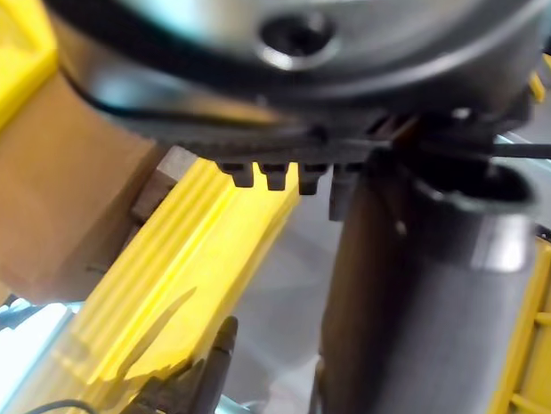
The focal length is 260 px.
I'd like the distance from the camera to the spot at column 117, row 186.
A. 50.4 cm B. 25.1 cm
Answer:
A.
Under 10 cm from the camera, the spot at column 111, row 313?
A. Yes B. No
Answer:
B.
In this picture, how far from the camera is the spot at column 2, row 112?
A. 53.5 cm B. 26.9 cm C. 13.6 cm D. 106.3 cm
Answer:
A.
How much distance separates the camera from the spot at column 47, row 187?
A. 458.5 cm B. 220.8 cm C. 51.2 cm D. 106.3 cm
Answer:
C.
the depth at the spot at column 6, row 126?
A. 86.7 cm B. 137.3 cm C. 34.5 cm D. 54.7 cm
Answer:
D.
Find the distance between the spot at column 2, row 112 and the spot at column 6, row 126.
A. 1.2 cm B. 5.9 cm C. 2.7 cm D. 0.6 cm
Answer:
C.
